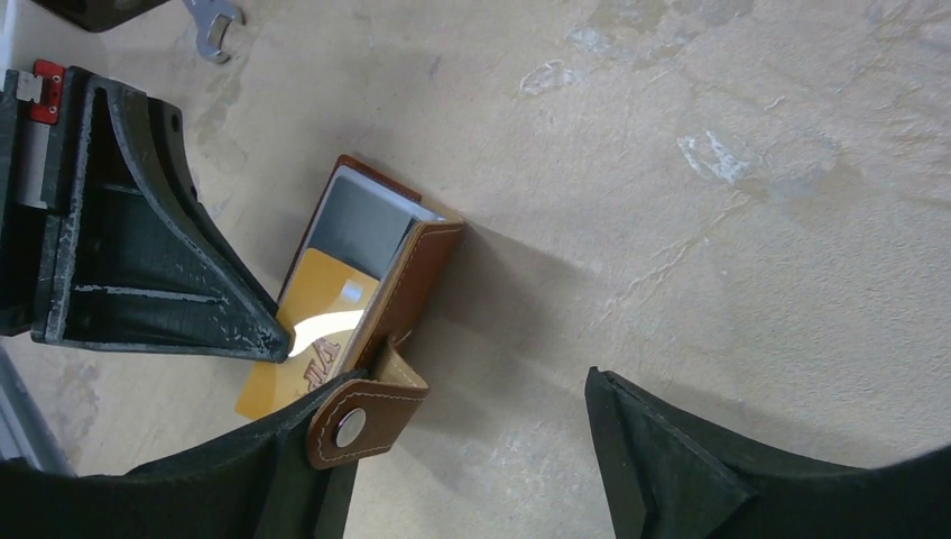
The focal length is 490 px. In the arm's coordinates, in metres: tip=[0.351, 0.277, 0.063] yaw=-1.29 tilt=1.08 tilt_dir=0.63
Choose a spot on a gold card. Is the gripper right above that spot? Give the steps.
Gold card: at (328, 294)
Where the gripper would land: (545, 361)
Offset right in the image ≈ -0.092 m
Offset up in the image ≈ 0.029 m
Image right, in the arm's axes = (cos(yaw), sin(yaw)) = (cos(-1.29), sin(-1.29)) = (0.277, -0.961)
Image up, in the arm's axes = (-sin(yaw), cos(yaw)) = (0.961, 0.277)
Move = offset right × image right + offset up × image up = -0.092 × (0.277, -0.961) + 0.029 × (0.961, 0.277) = (0.002, 0.096) m
Goal = tip + move = (0.351, 0.277) + (0.002, 0.096) = (0.353, 0.373) m
Length of the move = √(0.002² + 0.096²) = 0.096 m
Lined up (within 0.02 m)? 0.096 ≥ 0.02, so no
